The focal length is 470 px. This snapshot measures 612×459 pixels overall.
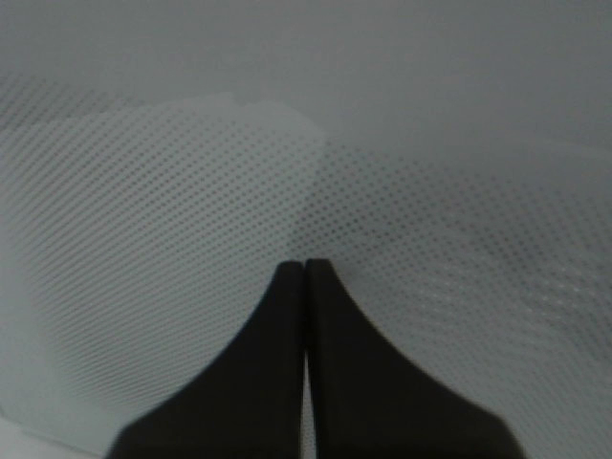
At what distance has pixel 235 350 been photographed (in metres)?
0.080

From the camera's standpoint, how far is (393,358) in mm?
75

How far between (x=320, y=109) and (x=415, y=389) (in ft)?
0.285

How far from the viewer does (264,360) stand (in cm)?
7.6

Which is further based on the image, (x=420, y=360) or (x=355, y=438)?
(x=420, y=360)

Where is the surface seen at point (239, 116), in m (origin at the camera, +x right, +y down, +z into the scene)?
(-0.019, -0.028, 0.141)

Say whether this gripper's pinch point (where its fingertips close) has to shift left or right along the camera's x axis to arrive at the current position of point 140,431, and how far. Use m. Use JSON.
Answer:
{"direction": "left", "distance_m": 0.019}

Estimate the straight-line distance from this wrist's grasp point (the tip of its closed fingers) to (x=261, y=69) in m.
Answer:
0.074

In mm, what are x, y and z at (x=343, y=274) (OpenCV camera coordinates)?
(13, 21, 151)

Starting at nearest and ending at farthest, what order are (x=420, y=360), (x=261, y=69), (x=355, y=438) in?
(x=355, y=438) < (x=261, y=69) < (x=420, y=360)

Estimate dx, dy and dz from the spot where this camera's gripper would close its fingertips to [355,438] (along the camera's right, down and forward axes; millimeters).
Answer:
(6, -6, -67)

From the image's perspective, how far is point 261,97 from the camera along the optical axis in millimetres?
137

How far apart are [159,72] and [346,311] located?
3.73 inches

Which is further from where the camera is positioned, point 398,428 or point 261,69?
point 261,69

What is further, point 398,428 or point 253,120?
point 253,120

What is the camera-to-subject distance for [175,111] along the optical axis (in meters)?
0.145

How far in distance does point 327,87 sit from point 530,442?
0.432 feet

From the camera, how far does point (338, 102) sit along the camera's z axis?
13.2 cm

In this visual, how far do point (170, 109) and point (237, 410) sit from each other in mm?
107

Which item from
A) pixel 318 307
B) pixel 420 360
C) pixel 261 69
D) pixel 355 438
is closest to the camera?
pixel 355 438

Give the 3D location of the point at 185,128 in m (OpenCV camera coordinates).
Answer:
(-0.037, -0.025, 0.147)

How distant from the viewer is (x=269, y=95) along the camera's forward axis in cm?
13.6

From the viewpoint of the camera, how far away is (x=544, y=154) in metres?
0.124

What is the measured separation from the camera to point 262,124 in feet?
0.459

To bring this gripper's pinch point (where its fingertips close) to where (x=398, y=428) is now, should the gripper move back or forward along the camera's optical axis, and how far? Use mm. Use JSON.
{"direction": "back", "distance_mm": 65}
